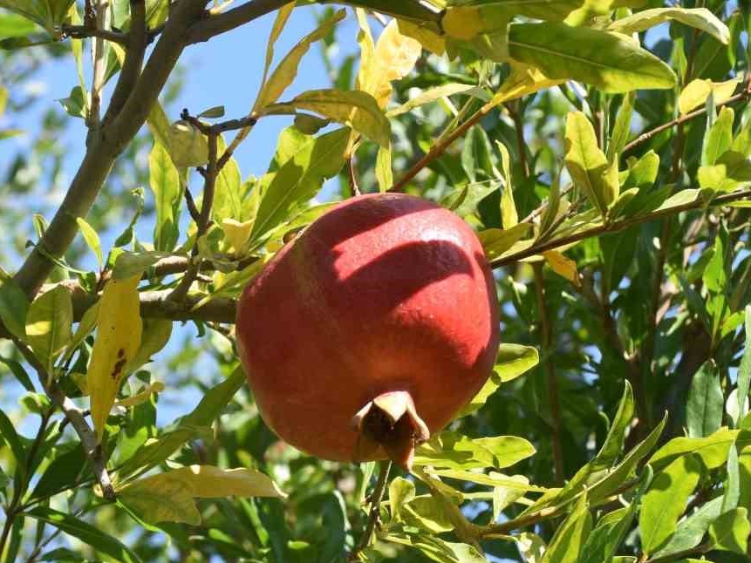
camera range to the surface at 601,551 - 25.0 inches
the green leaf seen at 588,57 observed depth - 23.2 inches
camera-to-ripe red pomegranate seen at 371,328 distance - 23.5 inches
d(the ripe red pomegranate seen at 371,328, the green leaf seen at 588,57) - 4.1 inches
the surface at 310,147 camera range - 25.6 inches
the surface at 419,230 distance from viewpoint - 24.0 inches
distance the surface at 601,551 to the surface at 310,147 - 6.4 inches
